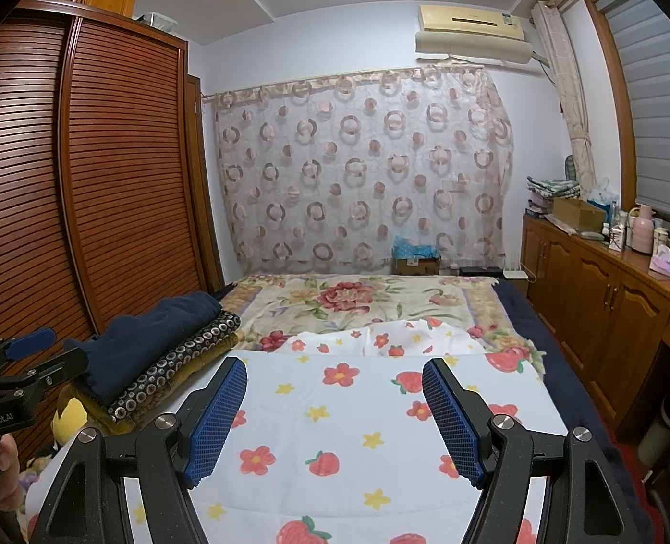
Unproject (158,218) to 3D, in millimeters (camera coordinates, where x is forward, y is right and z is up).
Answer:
(1076, -733, 229)

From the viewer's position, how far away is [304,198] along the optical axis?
2098mm

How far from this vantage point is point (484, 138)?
171.3 centimetres

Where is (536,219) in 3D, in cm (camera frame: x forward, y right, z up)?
(166.2, 135.3, 36.8)

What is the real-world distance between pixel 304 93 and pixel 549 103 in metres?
1.79

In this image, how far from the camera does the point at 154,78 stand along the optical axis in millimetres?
904

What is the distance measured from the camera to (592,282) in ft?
3.41

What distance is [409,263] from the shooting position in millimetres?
1872

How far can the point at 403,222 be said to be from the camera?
2020mm

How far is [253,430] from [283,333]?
28.30 inches

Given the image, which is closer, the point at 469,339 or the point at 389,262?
the point at 469,339

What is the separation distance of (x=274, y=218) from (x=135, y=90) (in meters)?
1.44

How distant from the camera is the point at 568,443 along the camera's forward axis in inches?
2.36

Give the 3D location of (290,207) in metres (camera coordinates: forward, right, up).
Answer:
(2.135, -0.324, 0.473)

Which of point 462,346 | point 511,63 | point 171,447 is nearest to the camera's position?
point 171,447

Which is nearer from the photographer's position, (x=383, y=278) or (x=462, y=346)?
(x=462, y=346)

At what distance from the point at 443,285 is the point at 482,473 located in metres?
1.40

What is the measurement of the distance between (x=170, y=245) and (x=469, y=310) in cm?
128.4

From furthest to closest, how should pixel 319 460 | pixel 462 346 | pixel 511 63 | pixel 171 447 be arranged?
pixel 511 63 > pixel 462 346 > pixel 319 460 > pixel 171 447

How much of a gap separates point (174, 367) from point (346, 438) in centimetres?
25.2

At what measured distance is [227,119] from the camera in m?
1.99

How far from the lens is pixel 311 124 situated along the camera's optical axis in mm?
1917

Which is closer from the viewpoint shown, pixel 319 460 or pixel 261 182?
pixel 319 460
